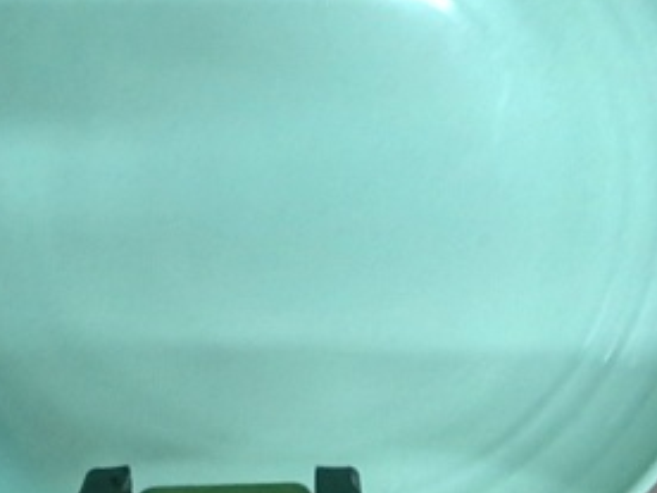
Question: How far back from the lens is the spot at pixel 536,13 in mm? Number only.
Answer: 198

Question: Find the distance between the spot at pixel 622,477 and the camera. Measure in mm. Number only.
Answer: 213

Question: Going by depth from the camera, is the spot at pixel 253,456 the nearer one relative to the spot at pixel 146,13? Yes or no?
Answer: No.

